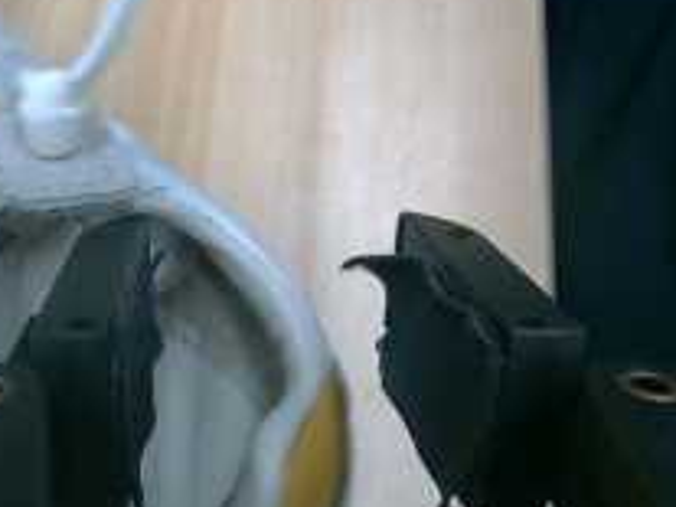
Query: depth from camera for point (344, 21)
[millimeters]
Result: Depth: 186 millimeters.
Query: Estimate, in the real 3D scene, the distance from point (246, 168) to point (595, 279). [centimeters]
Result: roughly 13.6 centimeters
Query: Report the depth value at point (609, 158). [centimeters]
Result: Roughly 26.4 centimeters from the viewpoint.
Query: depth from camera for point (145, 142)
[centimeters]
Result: Its depth is about 16.7 centimeters.
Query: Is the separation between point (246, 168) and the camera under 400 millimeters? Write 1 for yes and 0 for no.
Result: 1
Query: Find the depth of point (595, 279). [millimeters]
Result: Depth: 250 millimeters.
